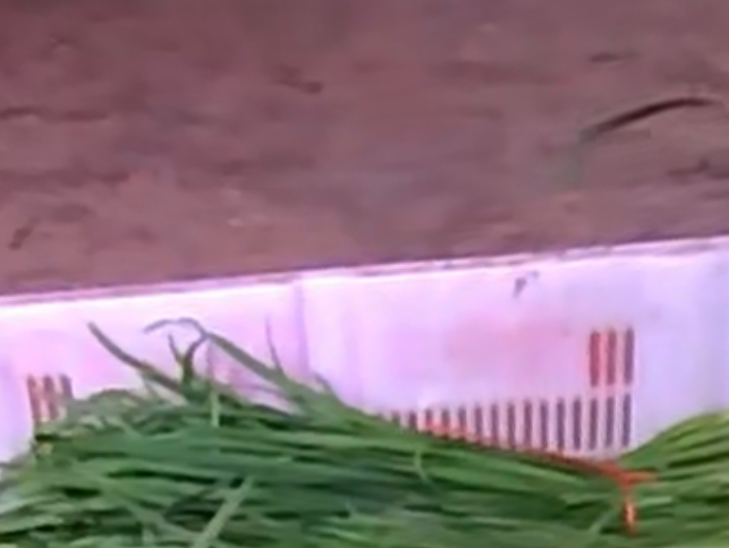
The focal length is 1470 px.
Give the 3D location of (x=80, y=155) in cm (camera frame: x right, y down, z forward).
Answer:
(-34.3, -14.2, 178.1)

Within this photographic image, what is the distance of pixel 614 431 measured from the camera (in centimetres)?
97.3

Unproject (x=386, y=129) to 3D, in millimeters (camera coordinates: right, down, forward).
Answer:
(26, -175, 1823)

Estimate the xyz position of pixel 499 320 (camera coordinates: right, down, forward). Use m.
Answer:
(0.084, 0.029, 0.923)

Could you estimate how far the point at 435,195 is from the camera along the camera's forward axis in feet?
5.897

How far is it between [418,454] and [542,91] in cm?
121.0

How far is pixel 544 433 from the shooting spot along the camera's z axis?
3.181 ft

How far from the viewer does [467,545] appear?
82.2 cm

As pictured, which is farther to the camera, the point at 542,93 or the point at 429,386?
the point at 542,93

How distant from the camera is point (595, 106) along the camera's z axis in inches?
78.68

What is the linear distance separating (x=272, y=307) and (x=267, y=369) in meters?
0.038

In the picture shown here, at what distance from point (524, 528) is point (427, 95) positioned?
1.083 metres

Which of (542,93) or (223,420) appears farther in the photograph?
(542,93)

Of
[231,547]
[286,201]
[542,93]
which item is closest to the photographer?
[231,547]

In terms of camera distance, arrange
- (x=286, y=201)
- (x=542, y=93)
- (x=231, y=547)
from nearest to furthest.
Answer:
(x=231, y=547)
(x=286, y=201)
(x=542, y=93)

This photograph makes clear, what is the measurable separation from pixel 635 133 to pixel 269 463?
1.168 metres

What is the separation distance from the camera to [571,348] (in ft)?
3.093

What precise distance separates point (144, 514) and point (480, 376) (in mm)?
244

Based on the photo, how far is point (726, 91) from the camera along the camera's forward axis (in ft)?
6.272

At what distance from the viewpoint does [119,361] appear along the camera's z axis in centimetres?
90.2

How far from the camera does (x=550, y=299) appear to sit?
925 mm

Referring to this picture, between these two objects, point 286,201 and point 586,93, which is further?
point 586,93

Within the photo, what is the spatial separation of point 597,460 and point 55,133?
106.2 cm
